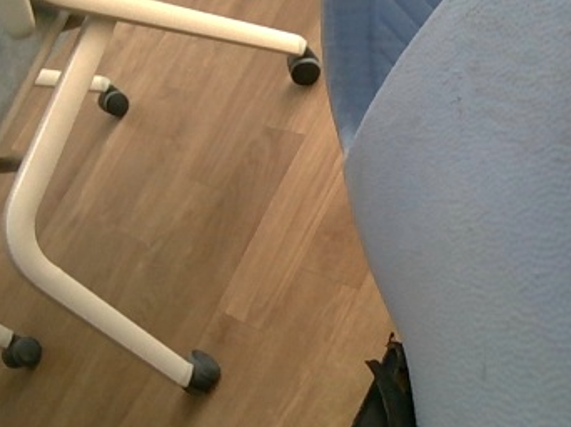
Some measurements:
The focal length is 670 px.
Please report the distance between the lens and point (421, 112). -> 74 millimetres.
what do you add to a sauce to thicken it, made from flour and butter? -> A roux.
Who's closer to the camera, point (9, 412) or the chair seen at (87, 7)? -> The chair seen at (87, 7).
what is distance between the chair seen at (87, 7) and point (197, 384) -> 444 millimetres.
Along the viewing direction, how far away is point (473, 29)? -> 70 millimetres.
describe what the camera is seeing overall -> The view looks down at a wood-look floor with a cream tubular metal frame on dark casters at the left. A large light blue, textured surface fills much of the right side. Something black is partly visible near the bottom edge.
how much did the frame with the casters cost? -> Can't tell from a photo.
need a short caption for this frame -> A cream wheeled frame and a light blue padded surface above a wood-look floor.
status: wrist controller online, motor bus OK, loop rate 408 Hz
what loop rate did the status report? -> 408 Hz
